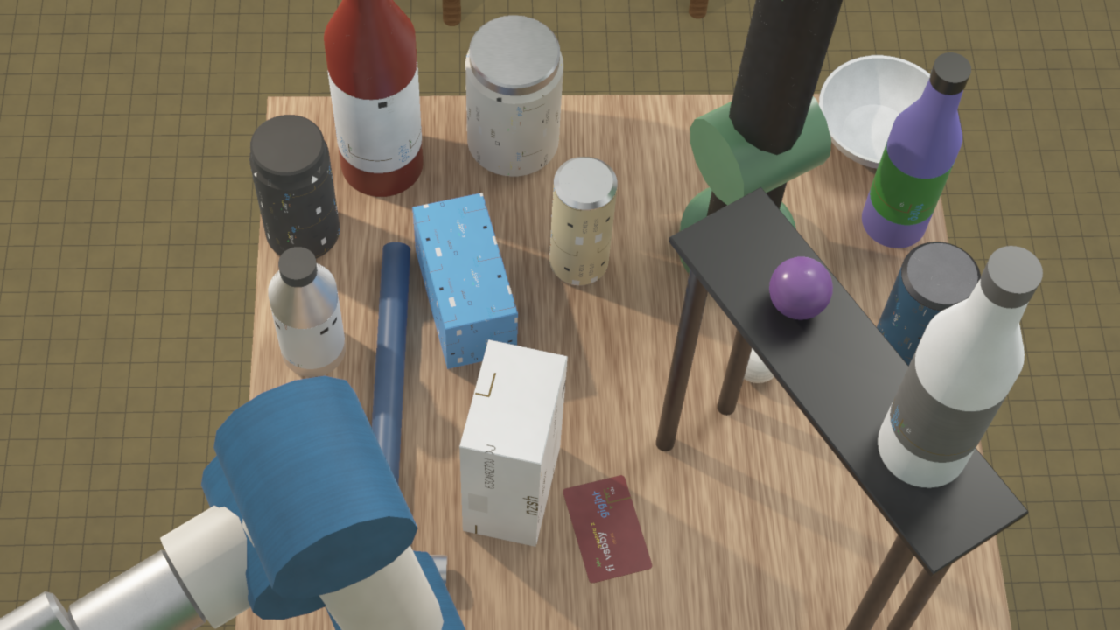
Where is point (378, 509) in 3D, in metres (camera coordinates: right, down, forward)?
(-0.093, 0.099, 0.884)

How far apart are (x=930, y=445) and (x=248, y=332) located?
1.47 m

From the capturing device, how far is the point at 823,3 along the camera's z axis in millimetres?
1215

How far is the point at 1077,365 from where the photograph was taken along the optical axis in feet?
7.91

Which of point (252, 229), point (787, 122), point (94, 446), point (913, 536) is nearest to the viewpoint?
point (913, 536)

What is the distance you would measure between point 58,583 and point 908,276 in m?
1.27

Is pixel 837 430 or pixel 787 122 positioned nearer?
pixel 837 430

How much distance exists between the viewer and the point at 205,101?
101.44 inches

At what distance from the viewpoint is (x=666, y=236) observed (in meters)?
1.58

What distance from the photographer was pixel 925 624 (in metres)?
1.41

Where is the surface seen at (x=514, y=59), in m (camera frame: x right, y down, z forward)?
(-0.040, -0.220, 1.494)

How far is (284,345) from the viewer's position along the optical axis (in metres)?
1.46

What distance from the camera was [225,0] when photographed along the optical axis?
2.67 m

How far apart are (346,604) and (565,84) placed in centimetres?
168.8

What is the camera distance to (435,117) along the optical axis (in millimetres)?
1630

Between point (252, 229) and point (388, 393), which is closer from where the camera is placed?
point (388, 393)

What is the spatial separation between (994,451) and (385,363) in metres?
1.15
